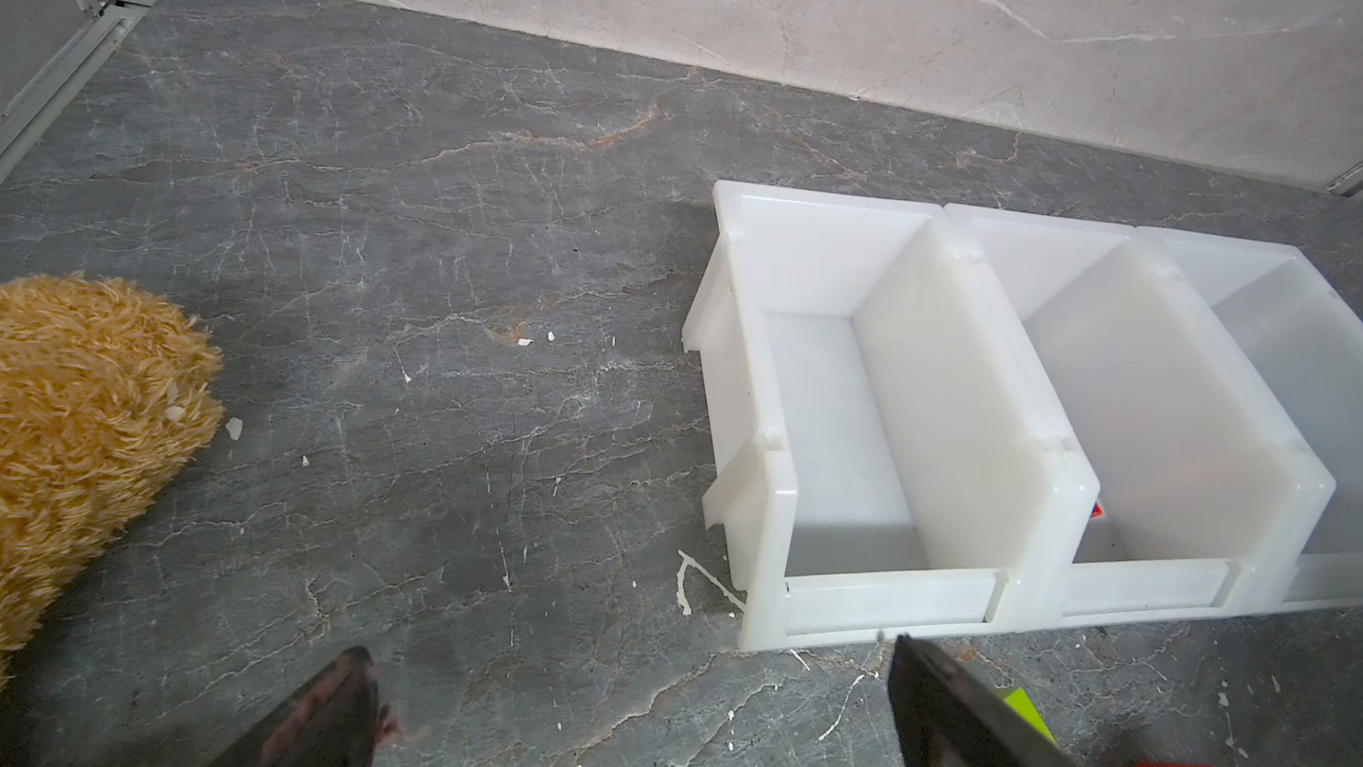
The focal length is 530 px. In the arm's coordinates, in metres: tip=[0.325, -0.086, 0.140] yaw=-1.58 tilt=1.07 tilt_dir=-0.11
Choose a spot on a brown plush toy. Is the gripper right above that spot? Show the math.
Brown plush toy: at (53, 405)
Where the gripper would land: (581, 732)
Gap right in the image ≈ -0.155 m
Gap up in the image ≈ 0.067 m
Image right, in the arm's axes = (cos(yaw), sin(yaw)) = (cos(-1.58), sin(-1.58)) = (-0.009, -1.000)
Image up, in the arm's axes = (-sin(yaw), cos(yaw)) = (1.000, -0.009)
Move = gap right · image right + gap up · image up = -0.155 · (-0.009, -1.000) + 0.067 · (1.000, -0.009) = (0.068, 0.154) m
Target = tip + move = (0.325, -0.086) + (0.068, 0.154) = (0.393, 0.068) m
Length of the move = √(0.068² + 0.154²) = 0.168 m
Lined up (within 0.02 m)? 0.168 ≥ 0.02, so no
